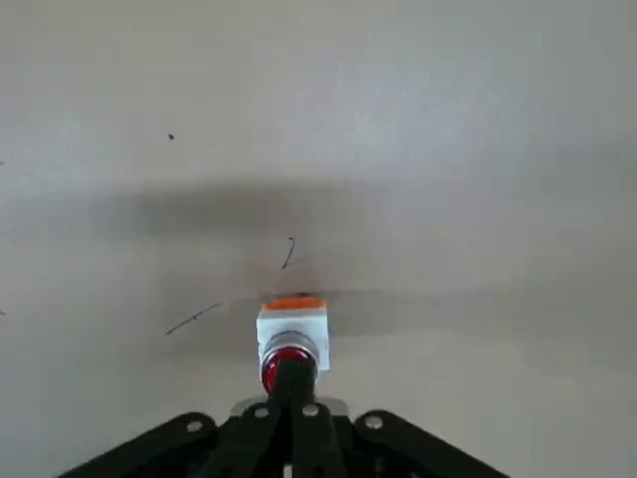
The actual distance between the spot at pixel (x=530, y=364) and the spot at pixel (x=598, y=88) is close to 17.5cm.
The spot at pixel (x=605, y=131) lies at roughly 22.6cm from the camera.
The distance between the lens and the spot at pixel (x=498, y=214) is 23.5cm.
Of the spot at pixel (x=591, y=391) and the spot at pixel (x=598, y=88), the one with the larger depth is the spot at pixel (x=591, y=391).
